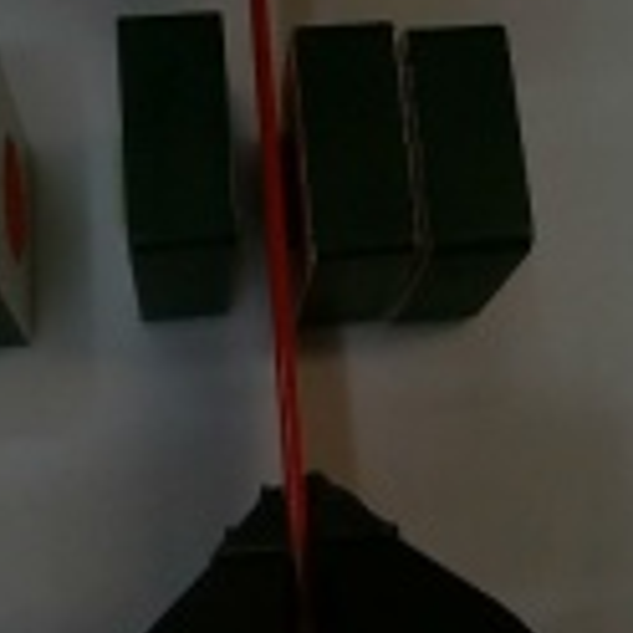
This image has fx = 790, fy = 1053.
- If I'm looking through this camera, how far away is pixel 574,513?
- Around 0.175m
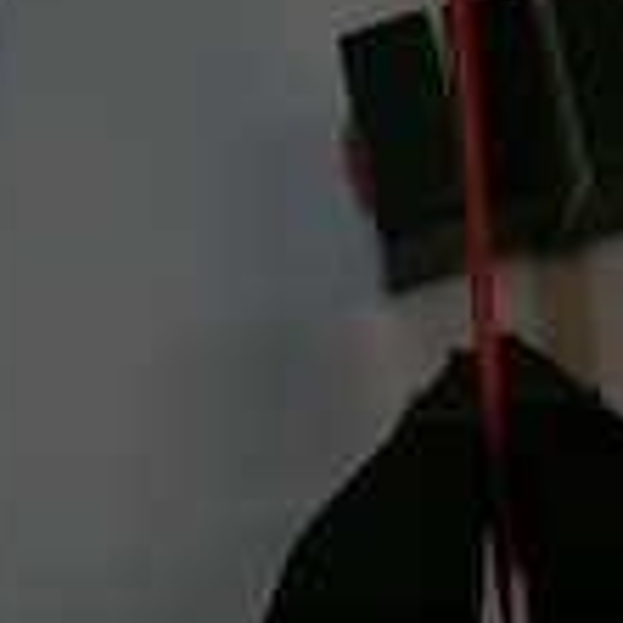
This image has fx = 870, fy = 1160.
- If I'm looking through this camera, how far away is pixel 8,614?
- Around 0.224m
